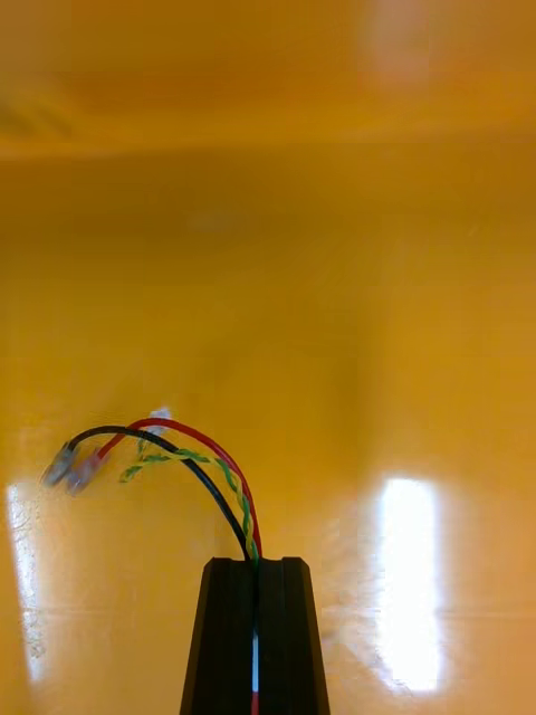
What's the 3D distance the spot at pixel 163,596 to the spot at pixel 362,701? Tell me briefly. approx 7.7 cm
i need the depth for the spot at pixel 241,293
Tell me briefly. About 13.4 cm.
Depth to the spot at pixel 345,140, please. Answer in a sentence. The spot at pixel 345,140 sits about 12.7 cm away.
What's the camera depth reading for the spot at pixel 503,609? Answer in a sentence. I'd say 14.3 cm.
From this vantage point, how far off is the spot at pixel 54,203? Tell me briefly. Depth: 13.3 cm.
